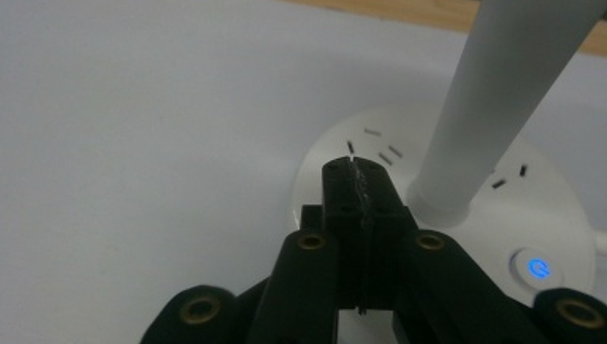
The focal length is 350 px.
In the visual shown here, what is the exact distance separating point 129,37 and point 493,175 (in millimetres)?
260

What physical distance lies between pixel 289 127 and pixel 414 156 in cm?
8.1

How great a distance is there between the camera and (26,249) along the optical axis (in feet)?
0.528

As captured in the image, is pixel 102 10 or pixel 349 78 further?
pixel 102 10

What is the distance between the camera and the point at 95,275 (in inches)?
6.04

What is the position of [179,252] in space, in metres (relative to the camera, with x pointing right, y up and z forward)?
(-0.056, -0.037, 0.159)

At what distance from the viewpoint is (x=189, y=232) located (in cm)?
16.5

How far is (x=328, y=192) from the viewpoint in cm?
8.6

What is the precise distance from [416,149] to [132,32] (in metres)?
0.230

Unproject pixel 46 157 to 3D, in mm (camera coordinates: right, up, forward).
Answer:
(-140, 8, 192)

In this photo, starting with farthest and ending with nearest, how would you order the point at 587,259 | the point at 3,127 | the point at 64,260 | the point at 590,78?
the point at 590,78 → the point at 3,127 → the point at 64,260 → the point at 587,259

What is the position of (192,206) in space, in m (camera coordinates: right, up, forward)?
(-0.055, -0.017, 0.173)

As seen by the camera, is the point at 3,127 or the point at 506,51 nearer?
the point at 506,51

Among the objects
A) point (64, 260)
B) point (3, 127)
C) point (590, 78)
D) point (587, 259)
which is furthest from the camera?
point (590, 78)

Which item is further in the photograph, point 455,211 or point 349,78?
point 349,78

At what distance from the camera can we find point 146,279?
15.2 centimetres

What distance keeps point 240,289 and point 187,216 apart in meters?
0.046

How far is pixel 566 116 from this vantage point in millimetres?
208

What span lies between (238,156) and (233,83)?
62 millimetres

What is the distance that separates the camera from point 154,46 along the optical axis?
25.1cm

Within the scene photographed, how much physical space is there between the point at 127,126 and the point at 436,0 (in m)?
0.291

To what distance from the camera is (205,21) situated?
269mm

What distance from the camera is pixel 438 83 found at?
226 millimetres
